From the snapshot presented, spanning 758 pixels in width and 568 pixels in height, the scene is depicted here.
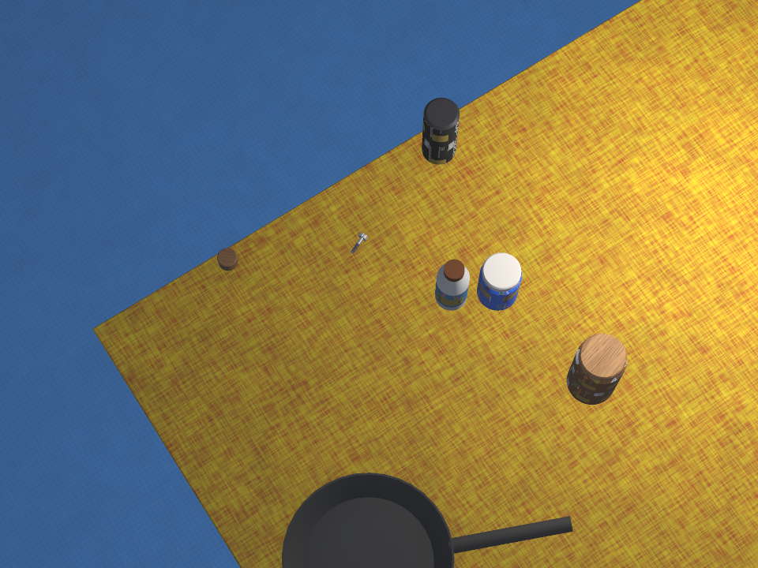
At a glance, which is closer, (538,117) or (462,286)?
(462,286)

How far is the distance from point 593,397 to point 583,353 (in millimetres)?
105

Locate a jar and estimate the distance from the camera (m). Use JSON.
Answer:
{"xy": [596, 368], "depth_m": 2.107}

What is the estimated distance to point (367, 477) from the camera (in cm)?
215.8

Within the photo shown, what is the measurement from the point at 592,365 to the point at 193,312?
1.977 ft

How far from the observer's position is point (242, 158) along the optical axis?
10.852ft

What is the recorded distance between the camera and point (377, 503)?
218.2 cm

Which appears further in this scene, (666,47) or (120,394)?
(120,394)

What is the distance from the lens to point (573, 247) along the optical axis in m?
2.314

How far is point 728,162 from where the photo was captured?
2359 mm

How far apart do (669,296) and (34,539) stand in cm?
143.7

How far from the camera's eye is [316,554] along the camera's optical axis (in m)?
2.159

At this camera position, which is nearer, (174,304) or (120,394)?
(174,304)

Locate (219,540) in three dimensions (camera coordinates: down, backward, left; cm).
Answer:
(51.2, -303.6, 31.8)

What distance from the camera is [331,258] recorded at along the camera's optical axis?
2.309 m

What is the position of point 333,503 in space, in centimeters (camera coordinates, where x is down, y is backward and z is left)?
(31.4, -217.6, 6.5)

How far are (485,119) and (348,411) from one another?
1.689 ft

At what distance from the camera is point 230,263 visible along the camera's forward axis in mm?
2284

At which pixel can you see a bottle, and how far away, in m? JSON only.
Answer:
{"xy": [452, 285], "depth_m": 2.193}
